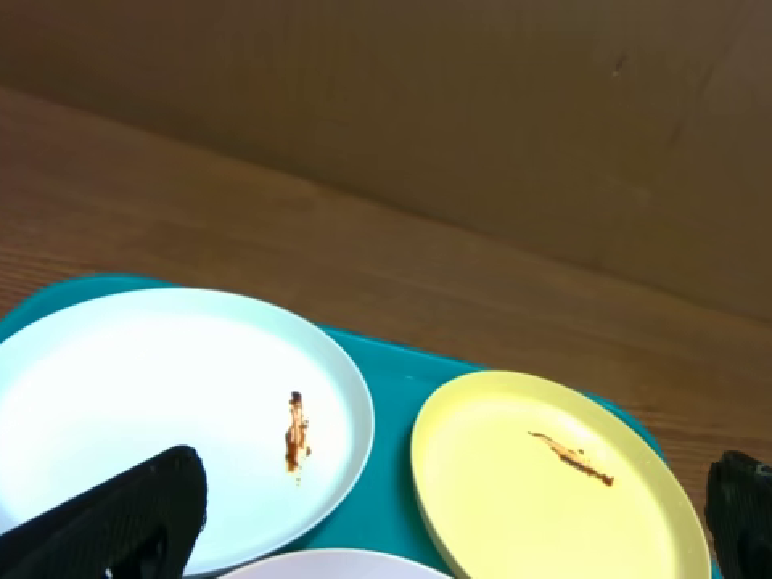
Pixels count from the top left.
With the camera held level facing south, which way from centre lies the back white plate @ (150, 370), west or east?
A: west B: east
B: east
Is the right half of the image free of the pale yellow-green plate @ (528, 520)?
A: no B: yes
A: no
